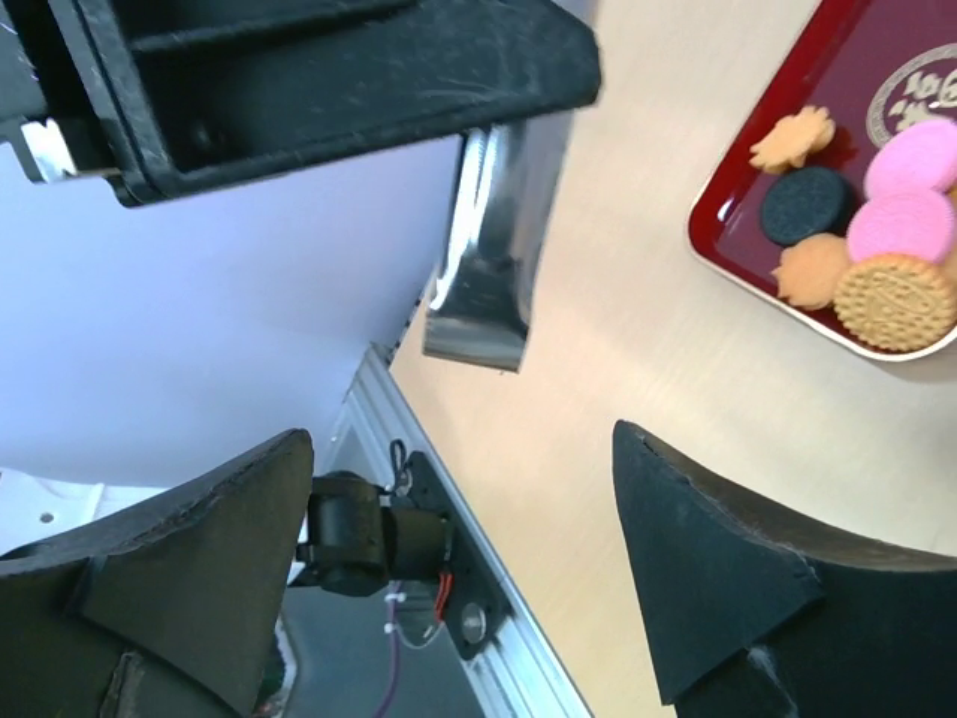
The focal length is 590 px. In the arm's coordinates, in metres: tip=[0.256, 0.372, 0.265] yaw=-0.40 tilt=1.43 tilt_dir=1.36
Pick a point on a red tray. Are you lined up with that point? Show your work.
Red tray: pixel (875, 60)
Where the gripper would land if lowered vertically: (863, 535)
Error right in the image ≈ 0.080 m
Error up in the image ≈ 0.236 m
Image right, in the arm's axes = (cos(yaw), sin(yaw)) = (cos(-0.40), sin(-0.40)) = (0.921, -0.389)
Image up, in the arm's axes = (-sin(yaw), cos(yaw)) = (0.389, 0.921)
Move = error right * image right + error up * image up = 0.080 * (0.921, -0.389) + 0.236 * (0.389, 0.921) = (0.165, 0.186) m
New position = tip + move = (0.256, 0.372) + (0.165, 0.186) = (0.421, 0.558) m
Length of the move = sqrt(0.165^2 + 0.186^2) = 0.249 m
Lined up (within 0.02 m)? 0.249 >= 0.02, so no
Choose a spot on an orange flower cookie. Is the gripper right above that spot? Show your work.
Orange flower cookie: pixel (812, 268)
Where the gripper would land if lowered vertically: (863, 535)
Error right in the image ≈ 0.023 m (measured parallel to the ground, though from here the point appears left of the landing spot)
Error up in the image ≈ 0.127 m
Image right, in the arm's axes = (cos(yaw), sin(yaw)) = (cos(-0.40), sin(-0.40)) = (0.921, -0.389)
Image up, in the arm's axes = (-sin(yaw), cos(yaw)) = (0.389, 0.921)
Move = error right * image right + error up * image up = 0.023 * (0.921, -0.389) + 0.127 * (0.389, 0.921) = (0.071, 0.108) m
New position = tip + move = (0.256, 0.372) + (0.071, 0.108) = (0.327, 0.480) m
Length of the move = sqrt(0.071^2 + 0.108^2) = 0.129 m
Lined up (within 0.02 m)? 0.129 >= 0.02, so no
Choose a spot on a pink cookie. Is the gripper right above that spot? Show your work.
Pink cookie: pixel (912, 223)
Where the gripper would land if lowered vertically: (863, 535)
Error right in the image ≈ 0.070 m
Error up in the image ≈ 0.122 m
Image right, in the arm's axes = (cos(yaw), sin(yaw)) = (cos(-0.40), sin(-0.40)) = (0.921, -0.389)
Image up, in the arm's axes = (-sin(yaw), cos(yaw)) = (0.389, 0.921)
Move = error right * image right + error up * image up = 0.070 * (0.921, -0.389) + 0.122 * (0.389, 0.921) = (0.112, 0.085) m
New position = tip + move = (0.256, 0.372) + (0.112, 0.085) = (0.368, 0.457) m
Length of the move = sqrt(0.112^2 + 0.085^2) = 0.141 m
Lined up (within 0.02 m)? 0.141 >= 0.02, so no
